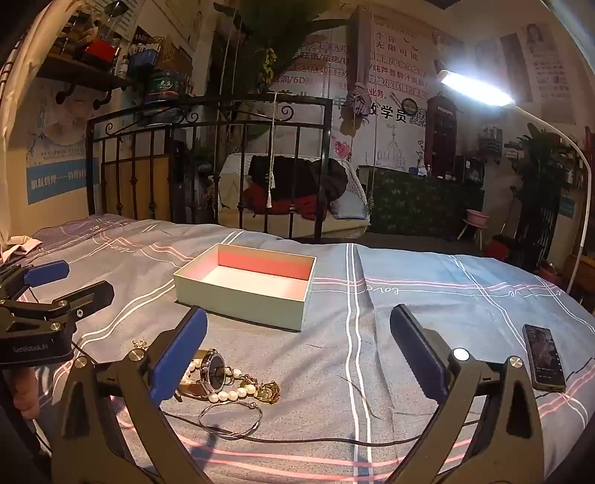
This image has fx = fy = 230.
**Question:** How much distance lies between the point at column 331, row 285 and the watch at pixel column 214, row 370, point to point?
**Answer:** About 0.27 m

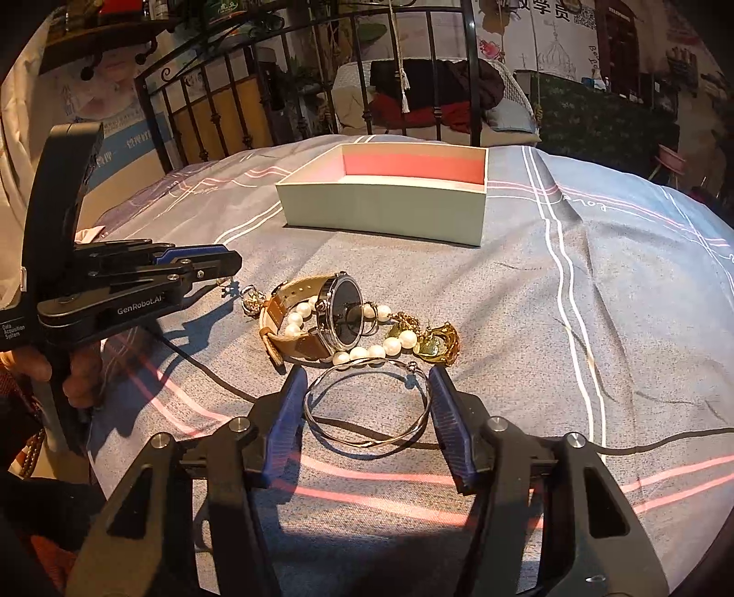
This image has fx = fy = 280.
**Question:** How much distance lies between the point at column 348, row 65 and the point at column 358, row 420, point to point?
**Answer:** About 1.99 m

